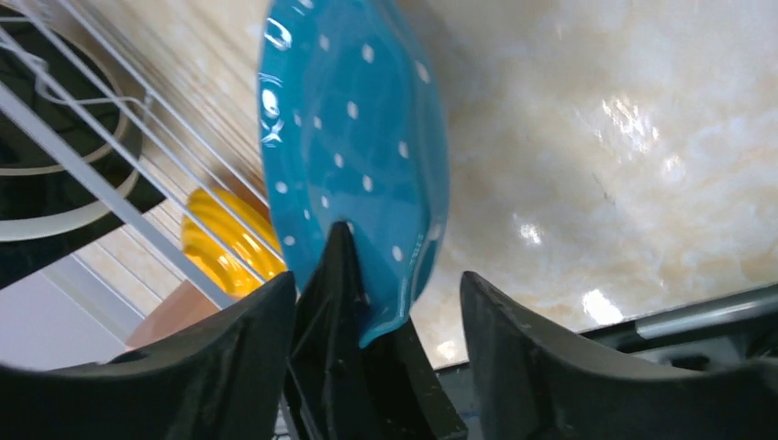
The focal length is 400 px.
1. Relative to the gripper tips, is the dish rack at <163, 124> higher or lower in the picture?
In the picture, the dish rack at <163, 124> appears higher than the gripper tips.
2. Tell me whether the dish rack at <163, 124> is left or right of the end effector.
Easy: left.
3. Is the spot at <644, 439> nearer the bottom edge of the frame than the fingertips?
Yes.
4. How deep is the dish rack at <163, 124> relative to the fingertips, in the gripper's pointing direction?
It's 9.2 inches.
